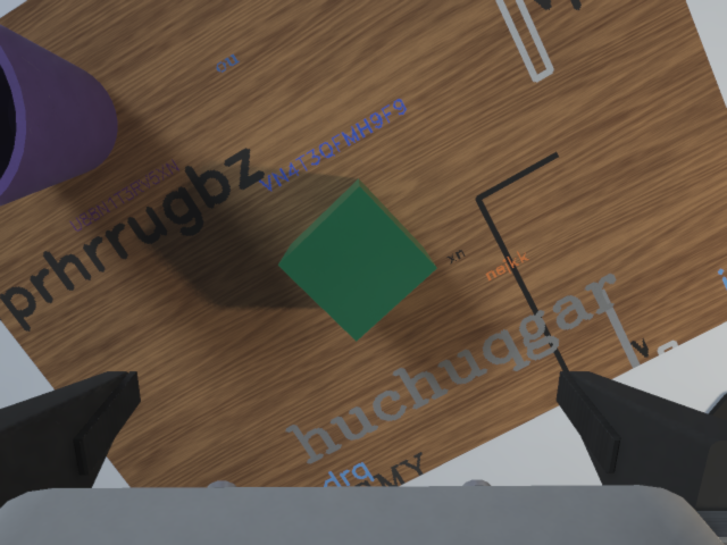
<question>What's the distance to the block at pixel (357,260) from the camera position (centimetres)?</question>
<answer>22 cm</answer>
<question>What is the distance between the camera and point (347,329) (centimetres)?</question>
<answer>23 cm</answer>
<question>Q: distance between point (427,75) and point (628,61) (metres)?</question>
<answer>0.10 m</answer>
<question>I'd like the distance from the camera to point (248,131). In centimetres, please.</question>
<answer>26 cm</answer>
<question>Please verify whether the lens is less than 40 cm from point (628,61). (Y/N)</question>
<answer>Y</answer>
